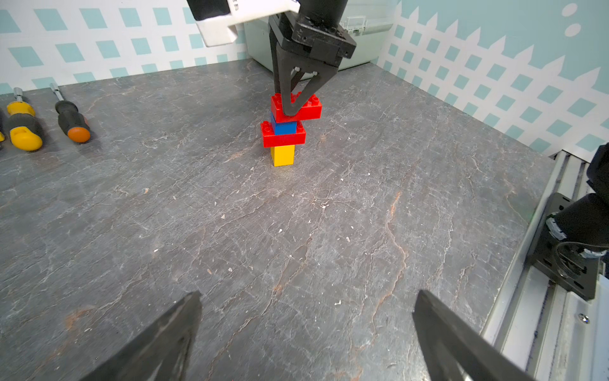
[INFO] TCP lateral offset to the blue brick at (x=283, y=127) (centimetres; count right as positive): -3.2
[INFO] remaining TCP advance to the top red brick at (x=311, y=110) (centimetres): 24.0
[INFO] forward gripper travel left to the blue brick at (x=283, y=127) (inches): 9.5
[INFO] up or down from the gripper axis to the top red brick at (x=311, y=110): up
